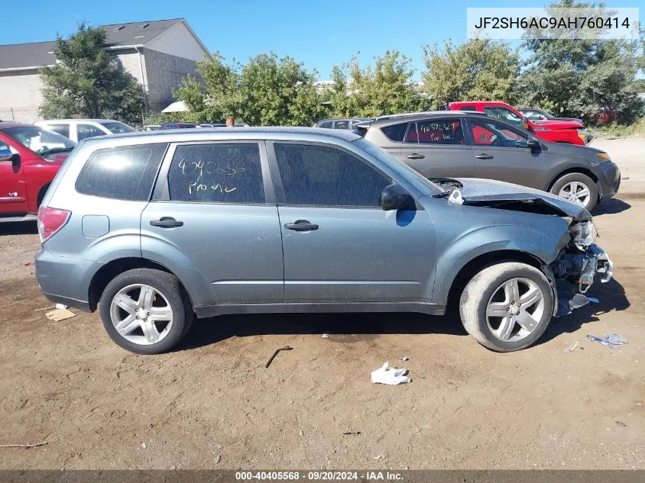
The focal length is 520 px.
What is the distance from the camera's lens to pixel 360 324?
15.6 ft

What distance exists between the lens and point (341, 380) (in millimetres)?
3799

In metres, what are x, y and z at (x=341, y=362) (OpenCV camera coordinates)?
(0.15, 0.95, 4.07)

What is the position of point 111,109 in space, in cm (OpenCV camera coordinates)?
(-1412, -883, 3464)

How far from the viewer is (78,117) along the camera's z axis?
1343 inches

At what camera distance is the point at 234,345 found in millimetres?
4419

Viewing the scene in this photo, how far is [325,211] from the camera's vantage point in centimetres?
396

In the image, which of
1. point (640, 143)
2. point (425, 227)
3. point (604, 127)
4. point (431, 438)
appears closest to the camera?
point (431, 438)

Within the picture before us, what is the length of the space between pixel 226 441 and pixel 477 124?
6.84 metres

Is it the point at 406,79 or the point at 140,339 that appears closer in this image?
the point at 140,339

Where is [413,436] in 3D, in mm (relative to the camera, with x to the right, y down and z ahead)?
(554, 1183, 3146)

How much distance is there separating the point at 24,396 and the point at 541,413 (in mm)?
3568

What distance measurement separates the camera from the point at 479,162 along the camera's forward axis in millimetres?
8264

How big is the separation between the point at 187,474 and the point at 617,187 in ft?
27.0

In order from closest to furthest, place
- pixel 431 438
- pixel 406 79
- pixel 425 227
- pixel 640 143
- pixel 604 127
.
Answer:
pixel 431 438 < pixel 425 227 < pixel 640 143 < pixel 406 79 < pixel 604 127

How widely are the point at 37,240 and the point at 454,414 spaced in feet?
24.7

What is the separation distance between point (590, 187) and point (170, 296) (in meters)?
7.17

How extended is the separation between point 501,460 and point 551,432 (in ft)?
1.47

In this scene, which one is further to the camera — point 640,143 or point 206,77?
point 206,77

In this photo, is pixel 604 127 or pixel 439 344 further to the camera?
pixel 604 127

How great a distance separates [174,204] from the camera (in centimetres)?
405

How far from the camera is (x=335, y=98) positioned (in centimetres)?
2802

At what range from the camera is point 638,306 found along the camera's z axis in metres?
4.90
